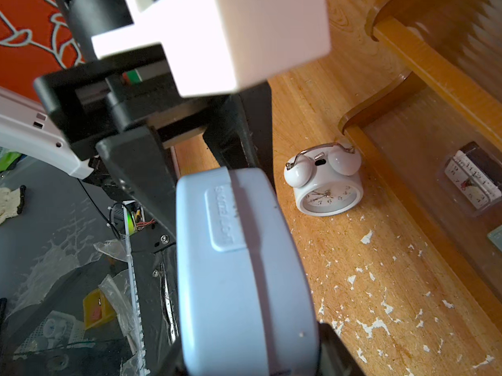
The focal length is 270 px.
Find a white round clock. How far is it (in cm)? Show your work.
Position in the image: (322, 171)
Endpoints: (292, 187), (358, 173)
Size in the image = √((358 - 292)² + (187 - 173)²) = 67 px
Physical size ≈ 7.3 cm
Depth = focal length × physical size / size in the image = 270 × 7.3 / 67 = 29.4 cm
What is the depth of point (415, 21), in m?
0.264
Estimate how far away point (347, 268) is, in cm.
34.4
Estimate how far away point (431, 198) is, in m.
0.339
